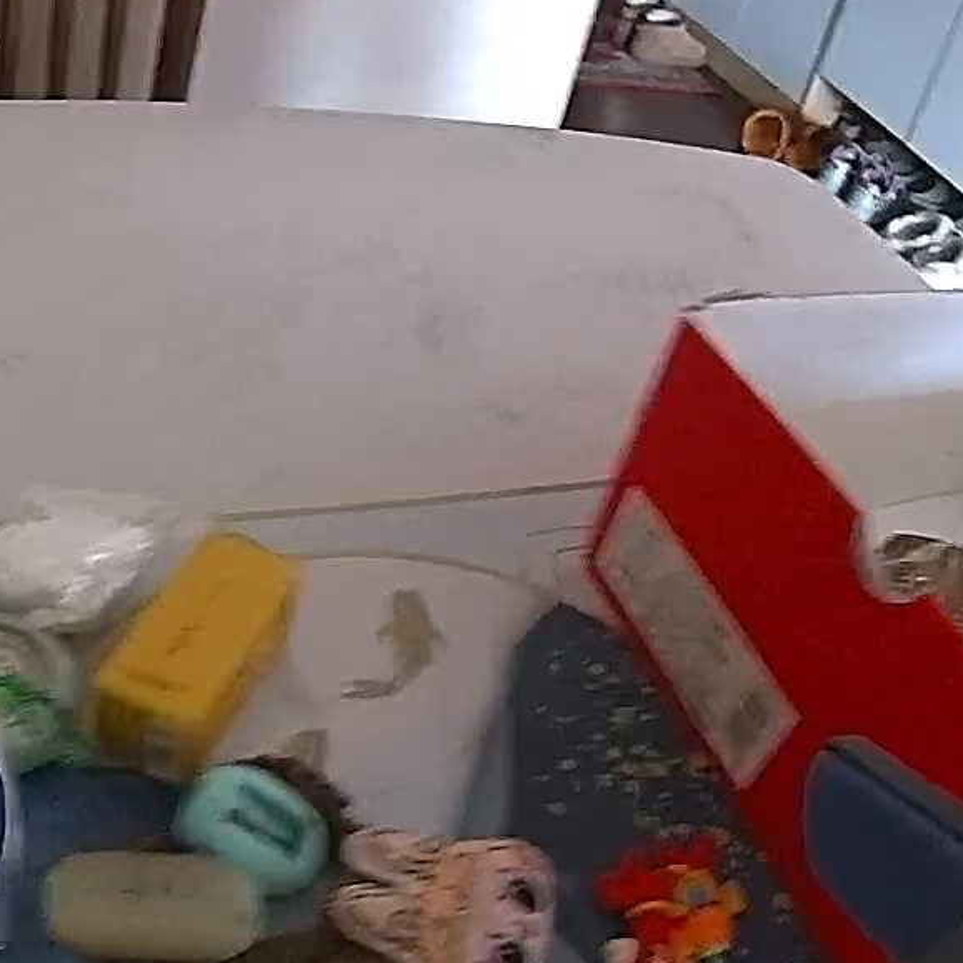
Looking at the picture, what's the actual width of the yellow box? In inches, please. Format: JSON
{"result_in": 1.5}
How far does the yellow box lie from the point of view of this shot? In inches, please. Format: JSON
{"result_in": 13.1}
